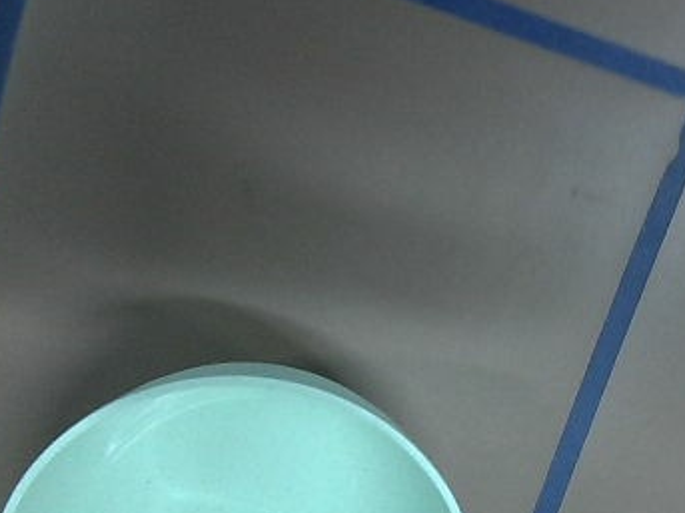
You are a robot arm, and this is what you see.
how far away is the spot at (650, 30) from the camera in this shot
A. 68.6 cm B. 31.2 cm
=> B
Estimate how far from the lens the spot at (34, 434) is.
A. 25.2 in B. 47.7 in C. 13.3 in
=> C
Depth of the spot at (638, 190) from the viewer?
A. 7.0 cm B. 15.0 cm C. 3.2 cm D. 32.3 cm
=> D
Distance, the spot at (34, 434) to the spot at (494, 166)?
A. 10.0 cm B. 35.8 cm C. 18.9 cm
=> C
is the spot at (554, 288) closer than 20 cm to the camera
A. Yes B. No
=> B
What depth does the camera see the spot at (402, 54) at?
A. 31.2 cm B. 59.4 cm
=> A
